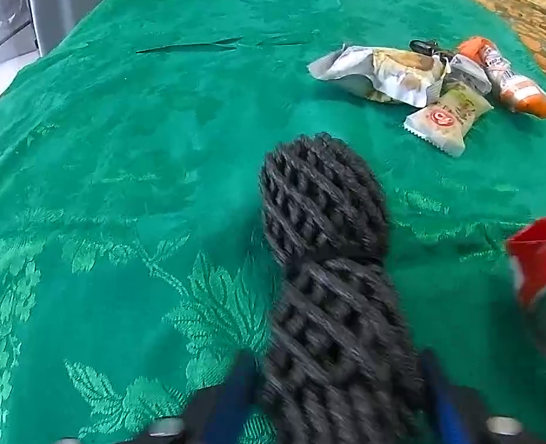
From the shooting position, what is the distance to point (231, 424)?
0.082 metres

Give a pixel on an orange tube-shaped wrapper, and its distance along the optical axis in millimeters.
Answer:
(515, 84), 245 millimeters

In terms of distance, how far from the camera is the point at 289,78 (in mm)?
264

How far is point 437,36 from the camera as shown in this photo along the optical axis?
1.257 feet

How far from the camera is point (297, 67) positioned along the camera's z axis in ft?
0.915

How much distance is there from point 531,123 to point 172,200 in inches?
11.98

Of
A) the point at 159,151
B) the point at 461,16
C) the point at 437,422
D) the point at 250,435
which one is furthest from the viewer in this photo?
the point at 461,16

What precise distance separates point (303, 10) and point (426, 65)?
23.4cm

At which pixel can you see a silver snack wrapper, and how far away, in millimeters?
(397,72), 220 millimeters

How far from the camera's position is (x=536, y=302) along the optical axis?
0.325 ft

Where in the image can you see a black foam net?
(321,207)

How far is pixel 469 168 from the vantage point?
20.2 centimetres

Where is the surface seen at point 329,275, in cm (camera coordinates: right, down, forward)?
(1.7, 1.6, 10.4)

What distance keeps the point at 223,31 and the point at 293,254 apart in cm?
30.6

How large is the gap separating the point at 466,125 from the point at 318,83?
113mm

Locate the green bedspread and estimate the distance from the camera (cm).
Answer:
(104, 172), 19.4 cm

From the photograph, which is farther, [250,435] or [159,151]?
[159,151]

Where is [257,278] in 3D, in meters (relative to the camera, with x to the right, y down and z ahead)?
(-0.007, 0.023, 0.148)

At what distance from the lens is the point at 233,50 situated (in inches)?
11.80

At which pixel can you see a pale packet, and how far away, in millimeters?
[447, 116], 207 millimeters

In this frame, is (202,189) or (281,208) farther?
(202,189)

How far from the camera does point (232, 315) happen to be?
137 millimetres
